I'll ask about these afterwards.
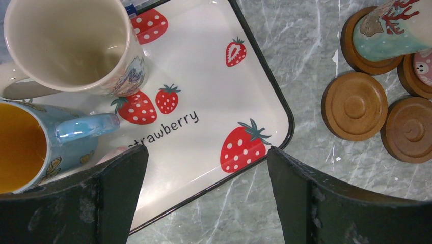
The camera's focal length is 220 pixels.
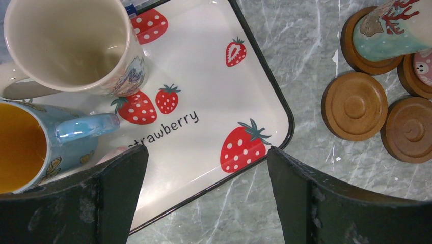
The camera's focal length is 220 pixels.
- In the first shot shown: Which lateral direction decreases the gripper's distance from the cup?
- Left.
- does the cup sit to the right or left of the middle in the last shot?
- Left.
